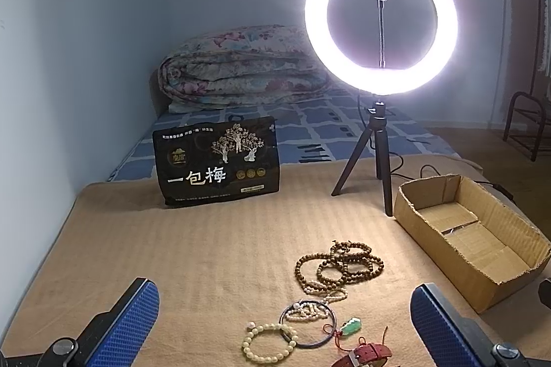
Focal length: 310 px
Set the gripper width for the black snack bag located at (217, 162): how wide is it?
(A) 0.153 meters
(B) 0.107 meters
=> A
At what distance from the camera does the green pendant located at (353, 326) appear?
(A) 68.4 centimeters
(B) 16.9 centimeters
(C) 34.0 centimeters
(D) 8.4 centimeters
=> C
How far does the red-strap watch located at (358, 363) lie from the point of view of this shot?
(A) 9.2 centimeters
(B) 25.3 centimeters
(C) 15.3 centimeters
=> B
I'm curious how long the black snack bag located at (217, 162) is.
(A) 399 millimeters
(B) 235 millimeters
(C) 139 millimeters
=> B
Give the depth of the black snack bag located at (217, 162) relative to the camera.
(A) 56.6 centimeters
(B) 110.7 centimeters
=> A
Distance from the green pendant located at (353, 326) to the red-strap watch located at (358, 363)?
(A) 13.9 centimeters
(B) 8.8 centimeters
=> B
